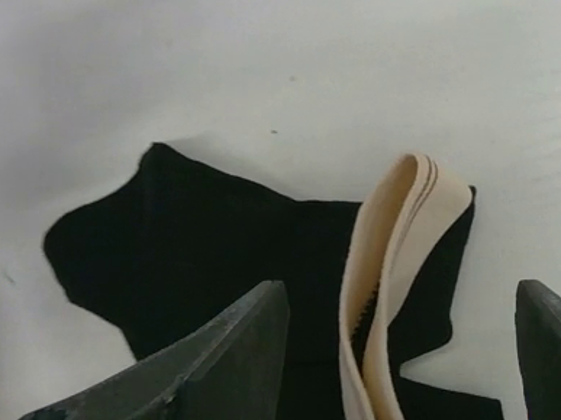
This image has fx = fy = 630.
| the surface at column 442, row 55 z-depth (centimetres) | 21 |
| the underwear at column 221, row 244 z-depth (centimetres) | 24 |
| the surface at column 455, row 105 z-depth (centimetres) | 20 |
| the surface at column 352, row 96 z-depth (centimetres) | 22 |
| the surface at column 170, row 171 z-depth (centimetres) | 25 |
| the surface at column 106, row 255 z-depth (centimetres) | 27 |
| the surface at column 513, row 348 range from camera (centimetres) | 19 |
